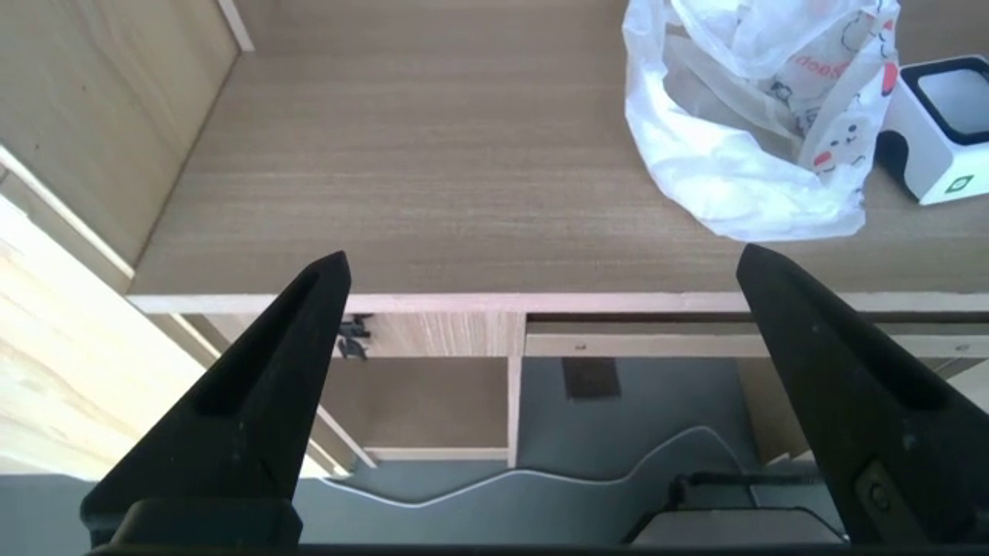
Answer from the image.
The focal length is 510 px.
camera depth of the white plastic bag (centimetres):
49.7
